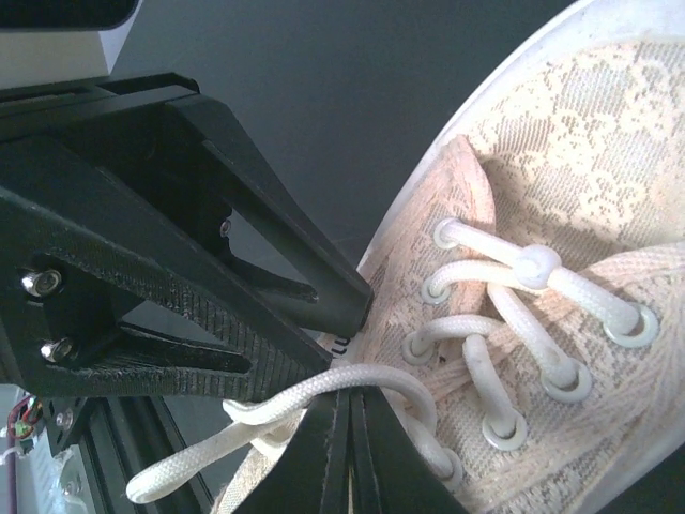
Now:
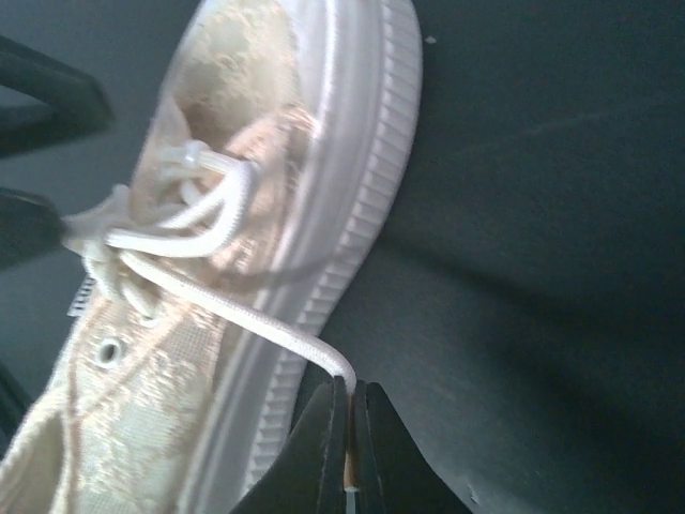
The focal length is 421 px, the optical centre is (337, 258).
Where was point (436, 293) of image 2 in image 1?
out of view
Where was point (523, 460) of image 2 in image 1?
out of view
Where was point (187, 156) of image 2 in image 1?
[529, 264]
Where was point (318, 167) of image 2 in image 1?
out of view
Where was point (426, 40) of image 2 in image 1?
out of view
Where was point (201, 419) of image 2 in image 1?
out of view
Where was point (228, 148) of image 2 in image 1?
[595, 268]
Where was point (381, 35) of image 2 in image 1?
out of view
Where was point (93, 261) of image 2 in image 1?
moved
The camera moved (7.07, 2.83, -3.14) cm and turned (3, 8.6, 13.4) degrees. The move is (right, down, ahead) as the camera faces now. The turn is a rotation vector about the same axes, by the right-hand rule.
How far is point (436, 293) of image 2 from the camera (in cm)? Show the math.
Match in image 1: out of view, so can't triangulate
Depth by eye ≈ 13.5 cm
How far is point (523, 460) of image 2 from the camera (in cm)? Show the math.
Match in image 1: out of view, so can't triangulate
Depth by eye ≈ 11.4 cm
